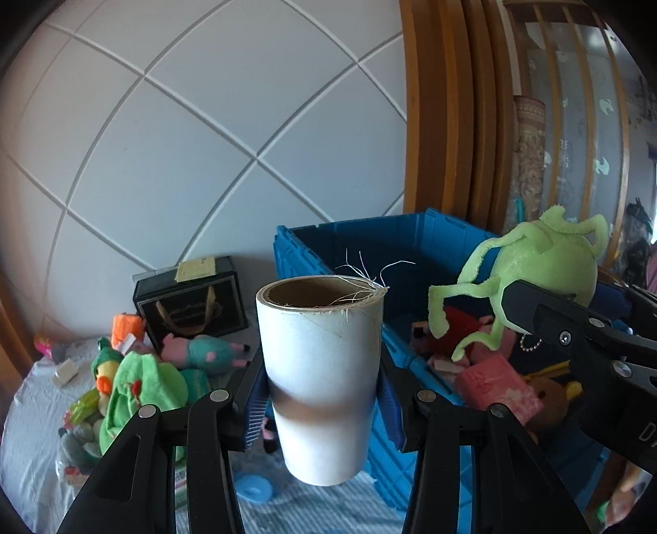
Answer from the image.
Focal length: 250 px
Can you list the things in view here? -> A gripper holding a white tube, a blue crate, several soft toys, a black box, a padded white surface with a diamond pattern and some wooden slats.
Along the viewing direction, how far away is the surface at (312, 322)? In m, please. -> 0.079 m from the camera.
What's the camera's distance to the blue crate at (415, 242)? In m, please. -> It's 0.635 m away.
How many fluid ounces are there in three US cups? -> Three US cups equal 24 US fluid ounces.
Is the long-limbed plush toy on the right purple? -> No, it's light green.
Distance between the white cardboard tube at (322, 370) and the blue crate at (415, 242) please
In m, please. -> I'd say 0.618 m.
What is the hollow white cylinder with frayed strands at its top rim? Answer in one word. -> Tube
